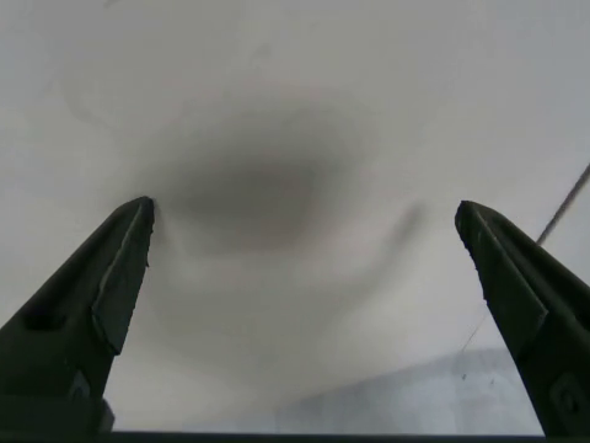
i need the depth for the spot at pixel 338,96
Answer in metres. Roughly 0.136 metres from the viewpoint.
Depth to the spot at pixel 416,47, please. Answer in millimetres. The spot at pixel 416,47 sits about 128 millimetres away.
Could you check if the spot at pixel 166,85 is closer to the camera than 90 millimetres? No.
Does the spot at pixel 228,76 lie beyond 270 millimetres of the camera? No.
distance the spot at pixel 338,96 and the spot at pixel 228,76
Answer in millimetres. Looks like 38 millimetres.
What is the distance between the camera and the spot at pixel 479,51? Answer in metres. I'd estimate 0.131 metres.
